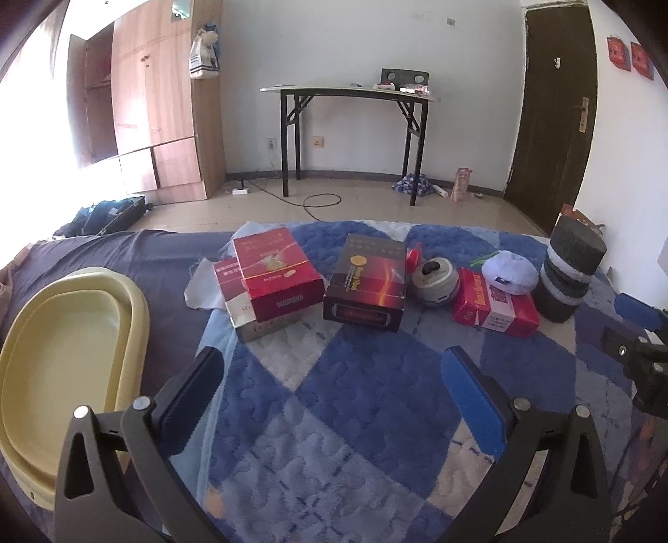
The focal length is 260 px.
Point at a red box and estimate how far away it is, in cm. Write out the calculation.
Pixel: (276, 274)
Endpoints: (244, 282), (308, 260)
Span in the image = sqrt((308 - 244)^2 + (282 - 260)^2) = 68 px
True span: about 5.3 cm
Distance = focal length * true span / span in the image = 260 * 5.3 / 68 = 20.3 cm
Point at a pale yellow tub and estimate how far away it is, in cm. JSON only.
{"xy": [130, 301], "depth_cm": 19.6}
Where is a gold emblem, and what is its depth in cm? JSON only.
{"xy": [358, 261], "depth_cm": 20.3}
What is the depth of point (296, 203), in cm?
149.9
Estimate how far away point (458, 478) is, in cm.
11.9
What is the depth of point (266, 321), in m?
0.196
